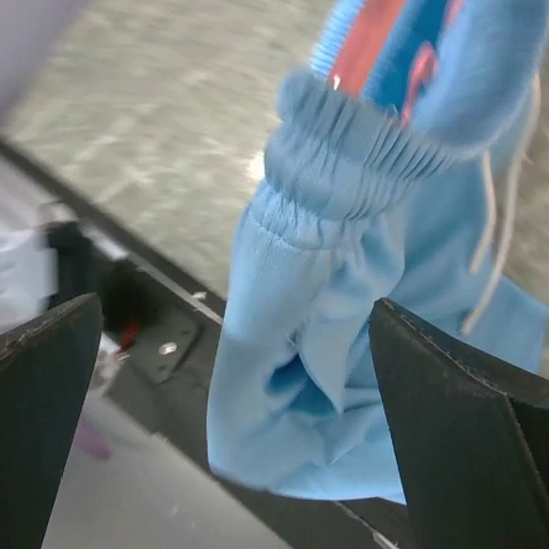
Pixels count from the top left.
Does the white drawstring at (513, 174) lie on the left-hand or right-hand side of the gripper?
I'd say right.

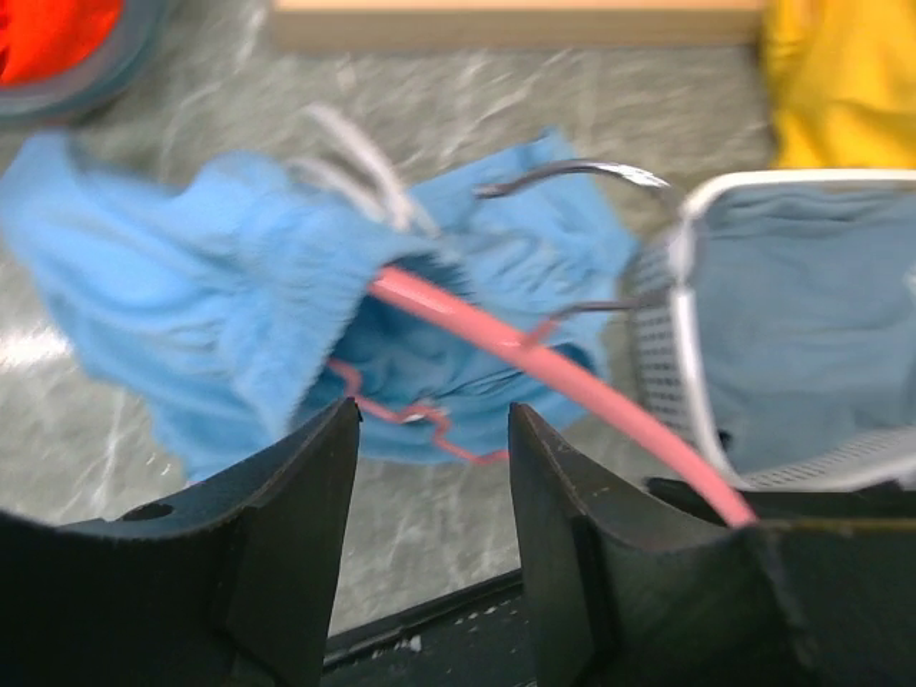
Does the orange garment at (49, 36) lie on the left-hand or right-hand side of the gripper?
I'd say left.

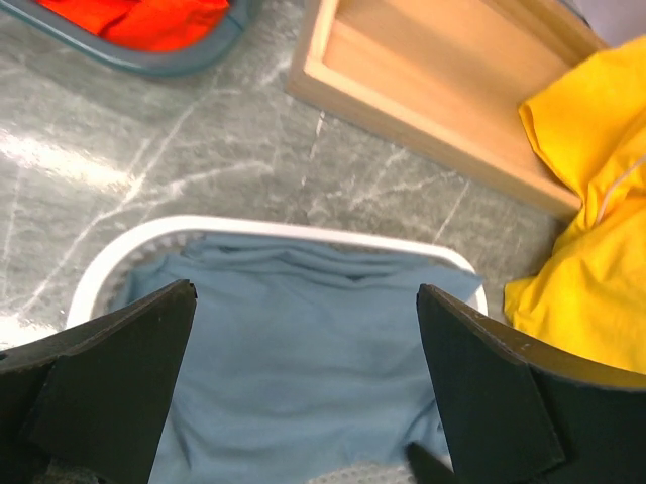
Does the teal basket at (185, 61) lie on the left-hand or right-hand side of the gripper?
I'd say left.

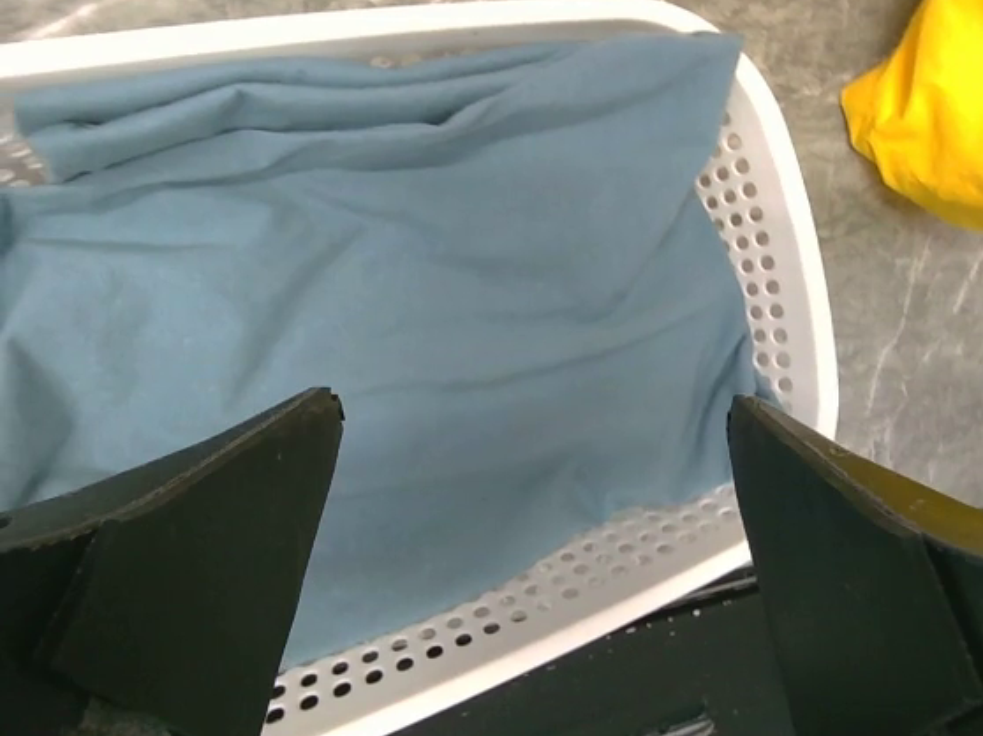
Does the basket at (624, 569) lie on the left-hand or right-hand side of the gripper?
I'd say right.

